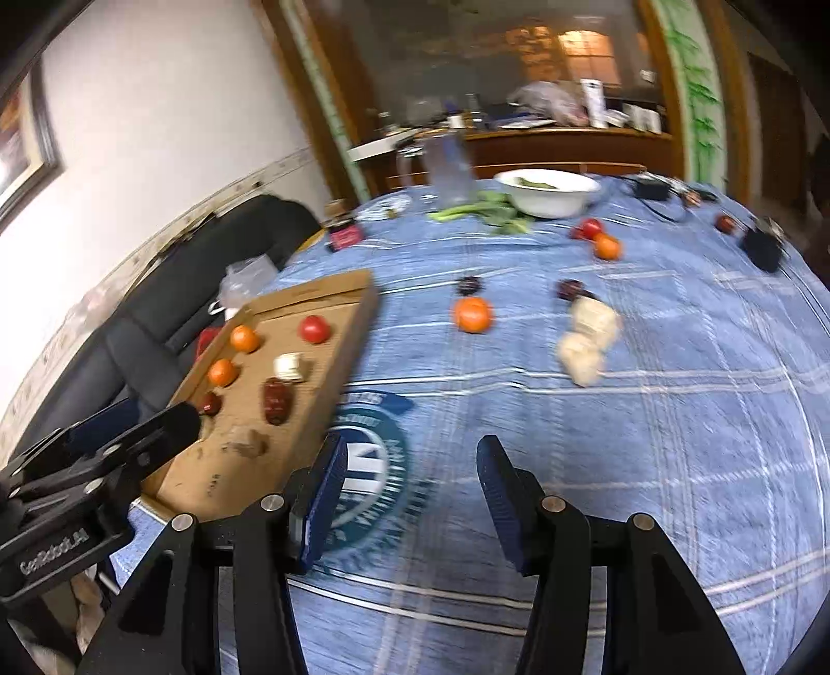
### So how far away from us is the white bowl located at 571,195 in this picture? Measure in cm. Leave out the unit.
34.5

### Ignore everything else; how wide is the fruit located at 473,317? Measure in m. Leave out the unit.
0.032

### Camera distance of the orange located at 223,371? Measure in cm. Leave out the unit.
31.3

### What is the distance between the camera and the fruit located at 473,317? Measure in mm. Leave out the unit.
261

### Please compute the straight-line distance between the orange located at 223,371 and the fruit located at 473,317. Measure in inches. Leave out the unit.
10.7

